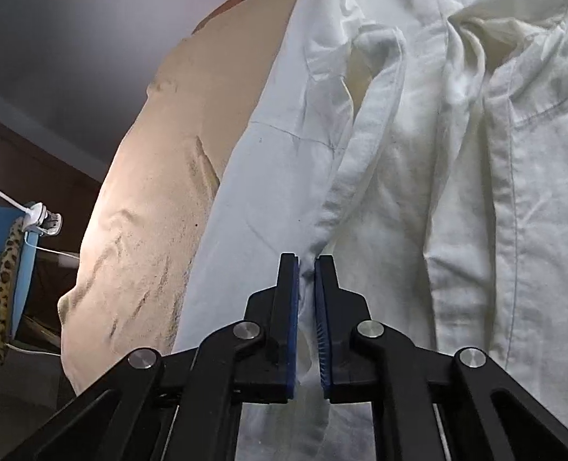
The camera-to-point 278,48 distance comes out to 25.1 cm.
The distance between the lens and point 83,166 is 143.5 cm.
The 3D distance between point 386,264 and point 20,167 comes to 168.4 cm.
